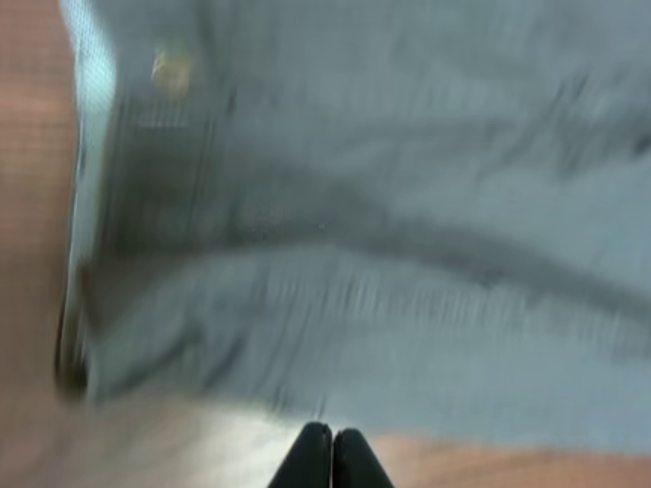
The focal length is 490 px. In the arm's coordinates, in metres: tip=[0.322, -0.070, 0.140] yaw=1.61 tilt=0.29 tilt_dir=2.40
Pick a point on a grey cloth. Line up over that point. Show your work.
Grey cloth: pixel (449, 224)
Spot straight below the gripper: (270, 268)
Error right in the picture ≈ 0.091 m
Error up in the picture ≈ 0.020 m
Picture right, in the arm's axes = (cos(yaw), sin(yaw)) = (cos(1.61), sin(1.61)) = (-0.039, 0.999)
Picture up, in the arm's axes = (-sin(yaw), cos(yaw)) = (-0.999, -0.039)
Move = error right × picture right + error up × picture up = 0.091 × (-0.039, 0.999) + 0.020 × (-0.999, -0.039) = (-0.024, 0.090) m
Goal = tip + move = (0.322, -0.070) + (-0.024, 0.090) = (0.298, 0.020) m
Length of the move = √((-0.024)² + 0.090²) = 0.093 m
Lined up before moving (within 0.02 m)? 0.093 ≥ 0.02, so no
